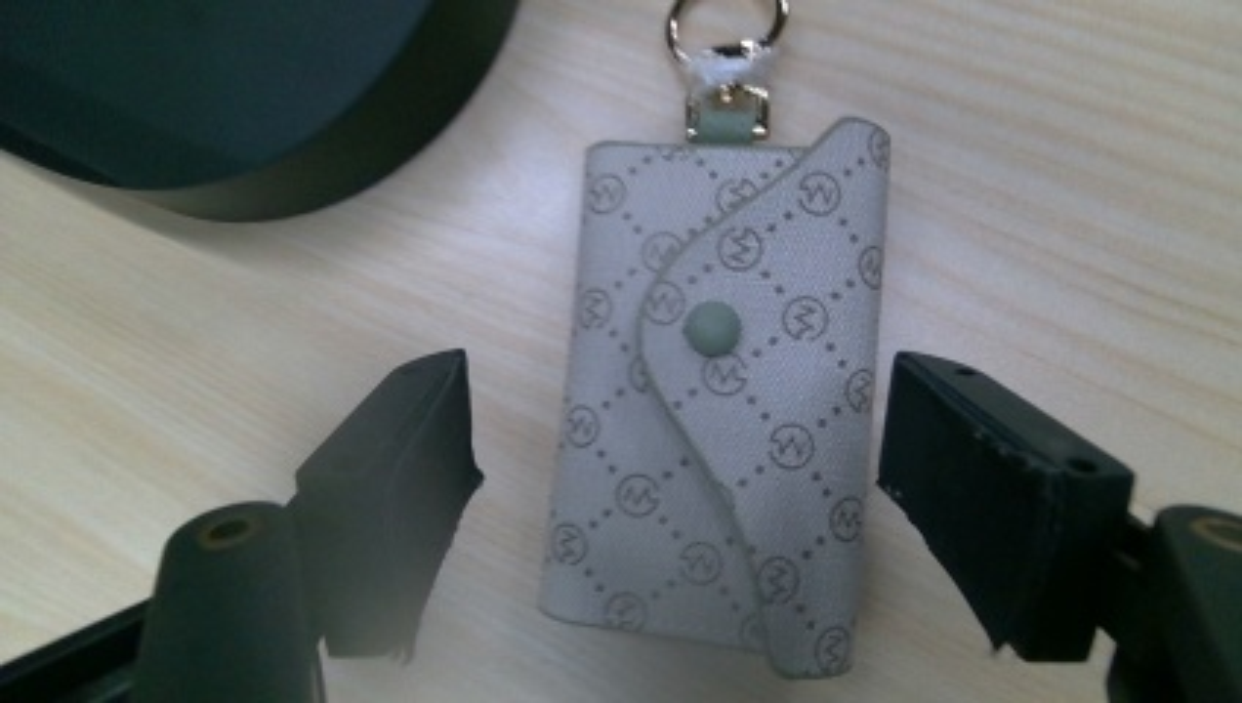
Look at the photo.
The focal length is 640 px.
[request] the grey patterned key pouch how wide
In mm, please. Tell me briefly.
[reply] Maybe 60mm.
[request] Length of the grey patterned key pouch (longest side)? In mm, please. Tell me briefly.
[reply] around 98mm
